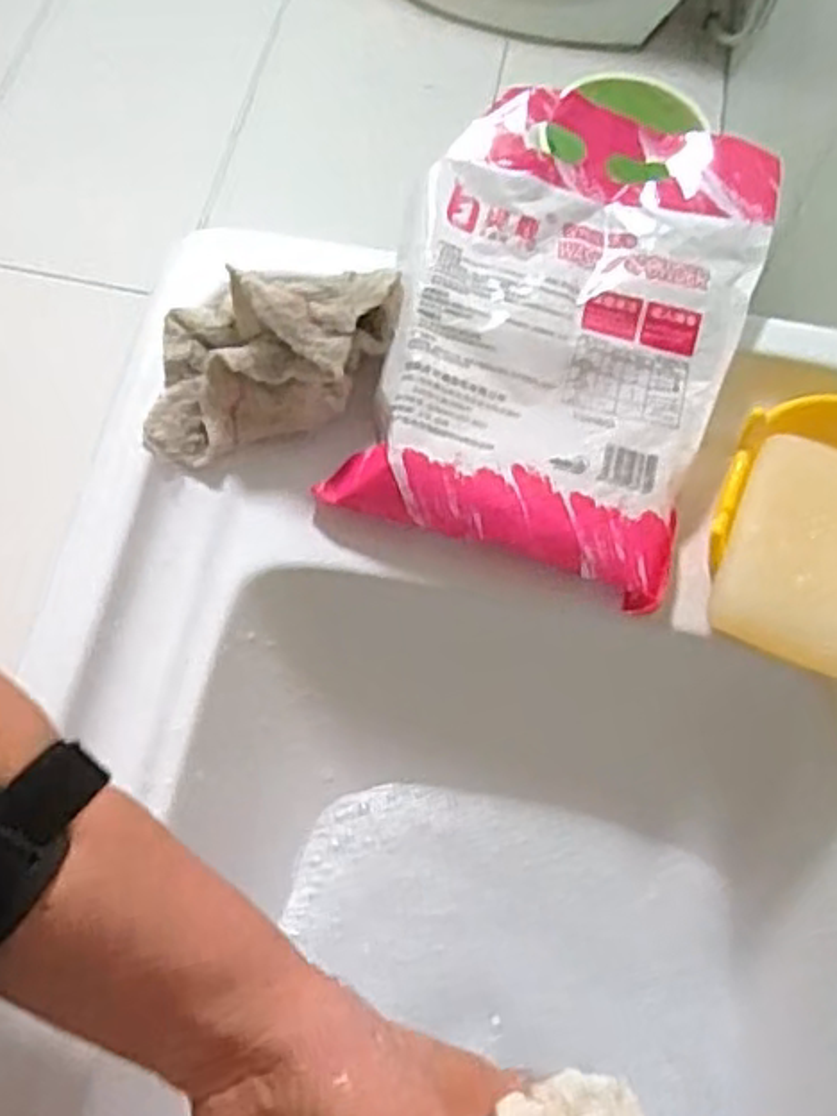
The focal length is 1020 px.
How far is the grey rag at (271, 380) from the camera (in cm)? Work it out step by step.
Edge pixels: (162, 338), (392, 338)
Physical span: about 10.7 cm
Apparent span = 392 - 162 = 230 px
Depth = focal length * physical span / apparent span = 1020 * 10.7 / 230 = 47.5 cm
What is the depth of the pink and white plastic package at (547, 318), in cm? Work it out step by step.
Edge pixels: (639, 121), (490, 545)
Physical span: about 21.8 cm
Apparent span = sqrt((639 - 490)^2 + (545 - 121)^2) = 449 px
Depth = focal length * physical span / apparent span = 1020 * 21.8 / 449 = 49.5 cm
